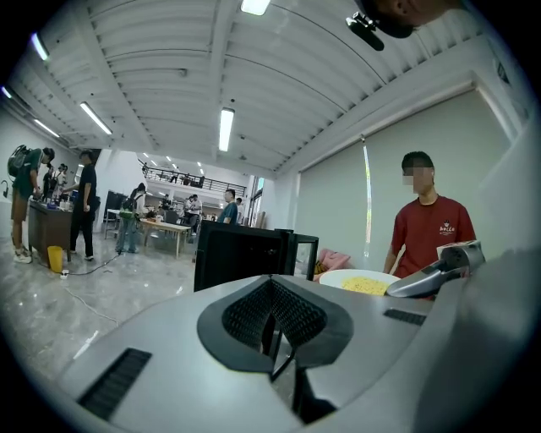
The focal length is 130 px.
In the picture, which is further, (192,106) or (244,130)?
(244,130)

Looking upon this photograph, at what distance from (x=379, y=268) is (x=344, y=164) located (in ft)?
5.386

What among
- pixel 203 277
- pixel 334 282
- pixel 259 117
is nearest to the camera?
pixel 334 282

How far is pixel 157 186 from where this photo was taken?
3.331 metres

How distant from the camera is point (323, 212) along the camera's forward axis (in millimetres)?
2194

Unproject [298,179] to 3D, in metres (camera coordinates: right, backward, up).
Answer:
(0.714, -3.090, 0.876)

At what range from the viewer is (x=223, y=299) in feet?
0.226

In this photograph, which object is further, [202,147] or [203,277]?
[202,147]

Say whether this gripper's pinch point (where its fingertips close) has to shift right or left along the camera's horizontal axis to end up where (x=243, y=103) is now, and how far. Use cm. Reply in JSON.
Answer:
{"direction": "left", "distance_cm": 42.7}

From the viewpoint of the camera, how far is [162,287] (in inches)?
51.16

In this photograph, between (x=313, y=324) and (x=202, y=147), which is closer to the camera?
(x=313, y=324)

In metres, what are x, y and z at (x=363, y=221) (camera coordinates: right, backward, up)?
(1.224, -1.471, -0.096)

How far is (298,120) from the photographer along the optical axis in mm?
1866

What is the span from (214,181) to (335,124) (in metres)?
3.867

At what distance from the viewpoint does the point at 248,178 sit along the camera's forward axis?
4.611 m

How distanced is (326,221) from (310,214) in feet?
1.544

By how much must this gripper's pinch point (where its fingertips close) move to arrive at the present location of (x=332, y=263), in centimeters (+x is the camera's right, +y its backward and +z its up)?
(74.5, -129.0, -53.6)

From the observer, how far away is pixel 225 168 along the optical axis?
11.123 ft

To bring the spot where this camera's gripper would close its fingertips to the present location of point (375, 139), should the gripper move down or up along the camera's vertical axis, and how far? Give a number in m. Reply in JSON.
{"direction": "up", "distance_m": 1.137}

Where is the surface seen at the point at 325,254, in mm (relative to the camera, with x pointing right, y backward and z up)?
(786, -1682, -559)

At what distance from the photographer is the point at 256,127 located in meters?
2.119

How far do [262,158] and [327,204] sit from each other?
2122 mm

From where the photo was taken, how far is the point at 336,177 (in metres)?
2.018

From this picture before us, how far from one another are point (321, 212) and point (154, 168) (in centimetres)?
523.4

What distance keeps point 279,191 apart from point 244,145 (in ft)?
5.049

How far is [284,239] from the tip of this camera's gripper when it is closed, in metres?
0.459

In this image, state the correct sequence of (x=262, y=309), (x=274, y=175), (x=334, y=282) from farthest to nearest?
1. (x=274, y=175)
2. (x=334, y=282)
3. (x=262, y=309)
